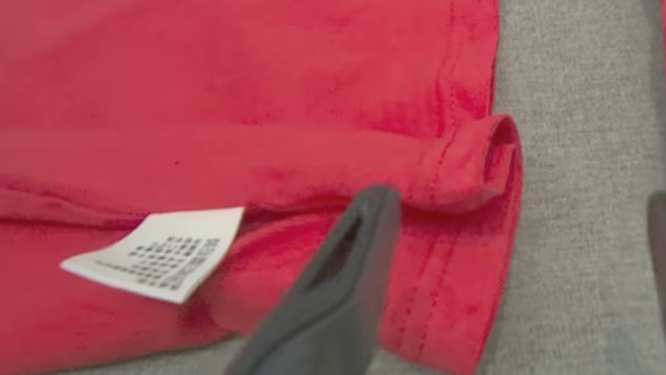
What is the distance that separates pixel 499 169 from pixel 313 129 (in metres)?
0.057

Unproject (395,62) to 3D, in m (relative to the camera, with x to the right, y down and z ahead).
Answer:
(0.019, -0.039, 0.200)

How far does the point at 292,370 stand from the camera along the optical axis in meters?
0.078

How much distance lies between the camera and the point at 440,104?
0.600ft

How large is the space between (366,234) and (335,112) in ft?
0.336

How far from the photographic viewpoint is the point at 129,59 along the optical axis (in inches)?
9.36

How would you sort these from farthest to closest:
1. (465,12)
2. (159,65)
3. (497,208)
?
(159,65), (465,12), (497,208)

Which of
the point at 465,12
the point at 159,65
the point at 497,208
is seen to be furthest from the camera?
the point at 159,65

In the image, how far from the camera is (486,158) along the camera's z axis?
0.528 feet

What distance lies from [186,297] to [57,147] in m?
0.078

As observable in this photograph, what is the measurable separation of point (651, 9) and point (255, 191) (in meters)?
0.136

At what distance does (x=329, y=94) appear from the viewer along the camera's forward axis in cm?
19.9

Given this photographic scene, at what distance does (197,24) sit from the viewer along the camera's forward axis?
23.5cm

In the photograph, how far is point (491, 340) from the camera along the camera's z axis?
14.8 cm

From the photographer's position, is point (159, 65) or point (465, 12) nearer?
point (465, 12)

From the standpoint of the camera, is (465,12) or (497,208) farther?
(465,12)

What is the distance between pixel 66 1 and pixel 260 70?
0.105 meters

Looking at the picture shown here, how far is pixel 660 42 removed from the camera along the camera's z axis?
0.182m

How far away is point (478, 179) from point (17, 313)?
0.119 m

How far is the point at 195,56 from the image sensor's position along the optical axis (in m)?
0.227

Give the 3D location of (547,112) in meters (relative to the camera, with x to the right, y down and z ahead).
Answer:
(0.062, -0.023, 0.180)

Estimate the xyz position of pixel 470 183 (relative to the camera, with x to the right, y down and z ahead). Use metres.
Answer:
(0.032, -0.001, 0.151)
